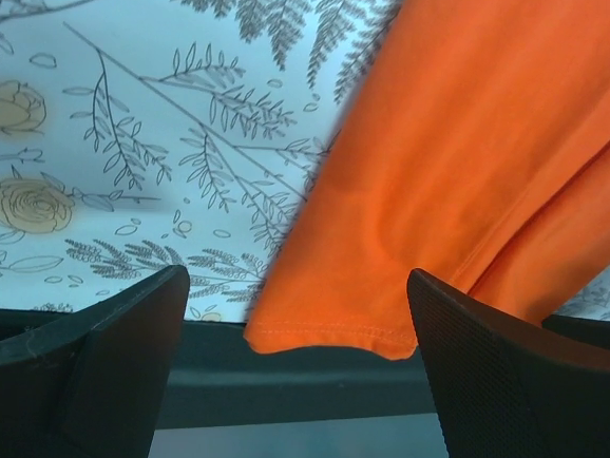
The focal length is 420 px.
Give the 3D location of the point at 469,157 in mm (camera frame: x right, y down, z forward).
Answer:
(74, -32, 186)

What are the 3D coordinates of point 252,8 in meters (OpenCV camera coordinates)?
(-0.016, -0.068, 0.125)

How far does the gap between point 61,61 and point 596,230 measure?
282mm

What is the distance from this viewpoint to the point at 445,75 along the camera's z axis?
15.3cm

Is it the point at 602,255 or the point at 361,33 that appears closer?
the point at 361,33

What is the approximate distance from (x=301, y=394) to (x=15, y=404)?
269 mm

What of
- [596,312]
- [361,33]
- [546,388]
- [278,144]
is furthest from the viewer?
[596,312]

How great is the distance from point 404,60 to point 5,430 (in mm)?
147

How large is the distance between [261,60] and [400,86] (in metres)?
0.052

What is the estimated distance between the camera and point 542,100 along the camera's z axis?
174 mm

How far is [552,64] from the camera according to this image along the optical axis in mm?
162

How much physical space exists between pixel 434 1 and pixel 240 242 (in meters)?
0.122

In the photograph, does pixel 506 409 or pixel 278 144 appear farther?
pixel 278 144

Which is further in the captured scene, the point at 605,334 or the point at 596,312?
the point at 596,312

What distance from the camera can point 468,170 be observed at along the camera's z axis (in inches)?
7.52

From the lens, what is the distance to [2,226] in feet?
0.504

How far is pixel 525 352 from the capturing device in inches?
2.87

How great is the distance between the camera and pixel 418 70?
0.487ft

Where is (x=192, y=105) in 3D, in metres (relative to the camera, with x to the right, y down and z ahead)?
(-0.039, -0.043, 0.141)

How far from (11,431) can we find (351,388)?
0.949 ft

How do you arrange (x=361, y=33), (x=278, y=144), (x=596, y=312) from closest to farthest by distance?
1. (x=361, y=33)
2. (x=278, y=144)
3. (x=596, y=312)

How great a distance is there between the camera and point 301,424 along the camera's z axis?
347 millimetres

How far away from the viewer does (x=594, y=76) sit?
17.1cm
